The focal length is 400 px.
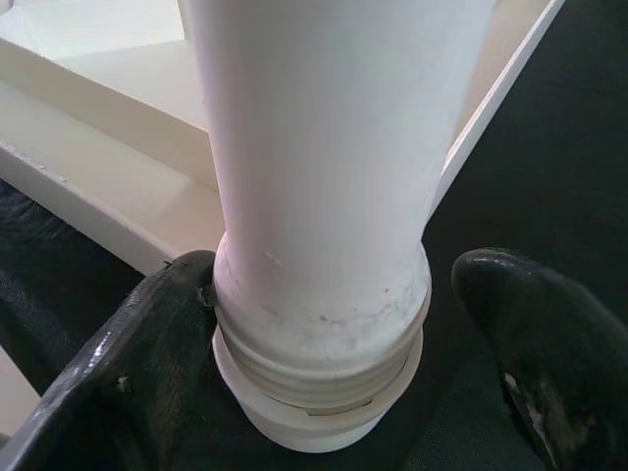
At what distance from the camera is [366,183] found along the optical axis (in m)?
0.06

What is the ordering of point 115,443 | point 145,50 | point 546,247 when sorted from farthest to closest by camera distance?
point 145,50
point 546,247
point 115,443

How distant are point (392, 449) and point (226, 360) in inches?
2.00

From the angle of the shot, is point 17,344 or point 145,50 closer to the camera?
point 17,344

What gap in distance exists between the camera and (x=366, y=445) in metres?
0.10

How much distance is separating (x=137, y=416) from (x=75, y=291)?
3.86 inches

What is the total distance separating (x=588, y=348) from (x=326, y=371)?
0.04m

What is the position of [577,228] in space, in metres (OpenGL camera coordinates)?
(0.109, 0.001, -0.162)

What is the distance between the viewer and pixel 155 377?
0.06 meters

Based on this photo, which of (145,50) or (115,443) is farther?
(145,50)

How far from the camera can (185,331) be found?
0.229 feet

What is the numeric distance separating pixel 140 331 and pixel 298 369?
0.03 m

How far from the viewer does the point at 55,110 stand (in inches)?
8.96

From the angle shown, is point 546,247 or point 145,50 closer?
point 546,247

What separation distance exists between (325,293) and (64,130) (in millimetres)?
214

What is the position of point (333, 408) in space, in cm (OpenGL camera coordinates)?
(0.4, -3.8, -8.3)

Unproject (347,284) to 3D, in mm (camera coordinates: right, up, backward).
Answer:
(6, -9, -66)

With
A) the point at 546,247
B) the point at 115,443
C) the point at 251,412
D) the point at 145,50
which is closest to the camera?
the point at 115,443

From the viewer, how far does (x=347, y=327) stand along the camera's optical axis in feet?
0.23

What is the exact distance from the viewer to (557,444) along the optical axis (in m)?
0.07

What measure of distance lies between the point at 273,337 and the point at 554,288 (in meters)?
0.05

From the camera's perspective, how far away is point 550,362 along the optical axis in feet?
0.22

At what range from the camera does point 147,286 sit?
7.0 cm
